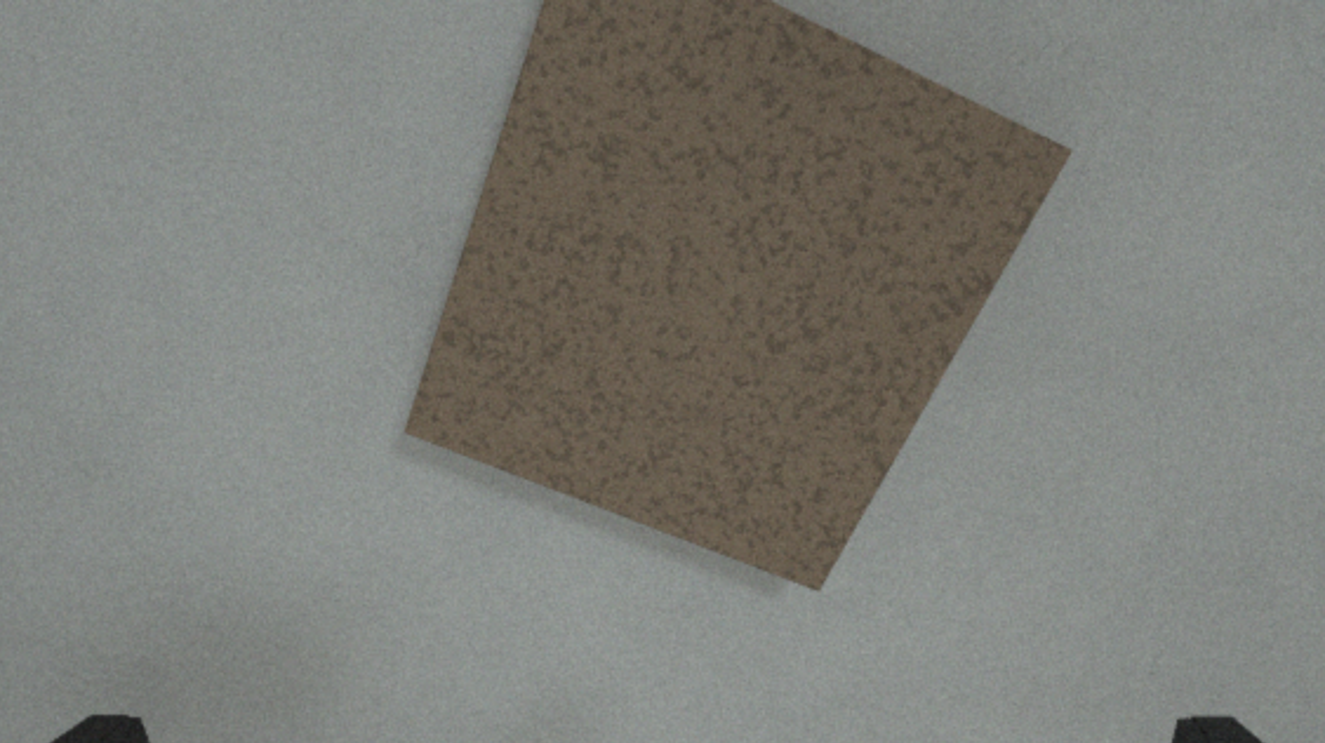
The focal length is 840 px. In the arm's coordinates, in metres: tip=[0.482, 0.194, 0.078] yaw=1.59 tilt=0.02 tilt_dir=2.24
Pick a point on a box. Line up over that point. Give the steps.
Box: at (721, 271)
Where the gripper would land: (697, 323)
Error right in the image ~ 0.007 m
Error up in the image ~ 0.015 m
Image right, in the arm's axes = (cos(yaw), sin(yaw)) = (cos(1.59), sin(1.59)) = (-0.019, 1.000)
Image up, in the arm's axes = (-sin(yaw), cos(yaw)) = (-1.000, -0.019)
Move = error right * image right + error up * image up = 0.007 * (-0.019, 1.000) + 0.015 * (-1.000, -0.019) = (-0.015, 0.007) m
Goal = tip + move = (0.482, 0.194) + (-0.015, 0.007) = (0.467, 0.201) m
Length of the move = sqrt((-0.015)**2 + 0.007**2) = 0.017 m
Lined up to begin with (within 0.02 m)? 0.017 < 0.02, so yes
